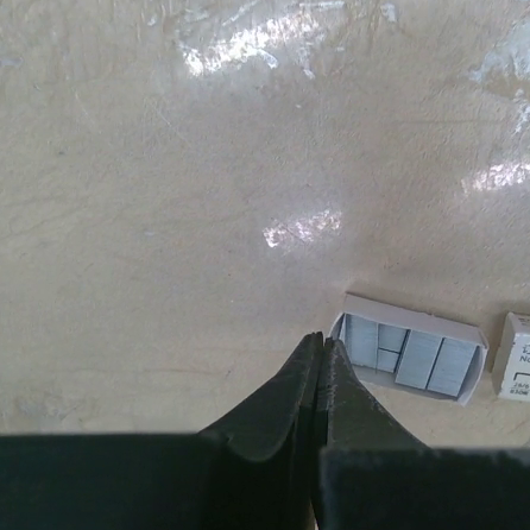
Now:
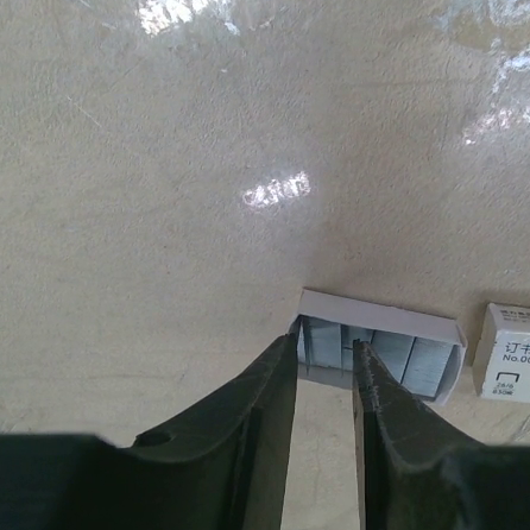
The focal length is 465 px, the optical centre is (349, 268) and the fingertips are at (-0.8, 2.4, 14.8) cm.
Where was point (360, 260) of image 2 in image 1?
[398, 270]
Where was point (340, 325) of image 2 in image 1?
[378, 326]
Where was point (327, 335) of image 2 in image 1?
[365, 336]
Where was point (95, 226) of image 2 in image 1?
[172, 231]
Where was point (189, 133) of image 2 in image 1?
[263, 155]
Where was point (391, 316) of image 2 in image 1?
[422, 320]
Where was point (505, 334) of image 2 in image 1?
[523, 336]
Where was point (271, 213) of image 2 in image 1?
[325, 225]
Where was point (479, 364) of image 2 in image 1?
[498, 368]
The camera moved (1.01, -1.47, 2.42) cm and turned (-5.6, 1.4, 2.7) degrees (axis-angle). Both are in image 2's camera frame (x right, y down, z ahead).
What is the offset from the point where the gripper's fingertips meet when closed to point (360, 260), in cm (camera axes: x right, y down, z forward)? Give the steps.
Same point in image 1: (398, 270)
Lens distortion: small
With the camera's turn undone = (398, 270) rotated by (5.6, -1.4, -2.7) degrees = (386, 222)
Parallax in y = 222 - 260 = -38 px
Pixels from centre = 222 - 268 = -46 px
Depth = (focal length * move down - pixels from centre * move ahead) / parallax = (465 * (-1.47) - (-46) * 2.42) / (-38) = (-683.55 - (-111.32)) / (-38) = -572.23 / (-38) = 15.1 cm
Right of the camera = (x - centre x) * depth / focal length = (360 - 349) * 15.1 / 465 = 0.4 cm
Down from the camera = (y - centre y) * depth / focal length = (260 - 268) * 15.1 / 465 = -0.3 cm
From the fingertips = (right, down, depth) - fingertips = (0.4, -0.3, 15.1) - (-0.8, 2.4, 14.8) = (1.2, -2.7, 0.3) cm
Between the fingers? no
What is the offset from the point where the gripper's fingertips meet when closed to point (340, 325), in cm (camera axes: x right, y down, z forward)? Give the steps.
Same point in image 1: (378, 326)
Lens distortion: small
With the camera's turn undone = (378, 326) rotated by (5.6, -1.4, -2.7) degrees = (368, 279)
Parallax in y = 279 - 325 = -46 px
Pixels from centre = 279 - 268 = 11 px
Depth = (focal length * move down - pixels from centre * move ahead) / parallax = (465 * (-1.47) - 11 * 2.42) / (-46) = (-683.55 - 26.62) / (-46) = -710.17 / (-46) = 15.4 cm
Right of the camera = (x - centre x) * depth / focal length = (340 - 349) * 15.4 / 465 = -0.3 cm
Down from the camera = (y - centre y) * depth / focal length = (325 - 268) * 15.4 / 465 = 1.9 cm
From the fingertips = (right, down, depth) - fingertips = (-0.3, 1.9, 15.4) - (-0.8, 2.4, 14.8) = (0.5, -0.5, 0.6) cm
Between the fingers? maybe
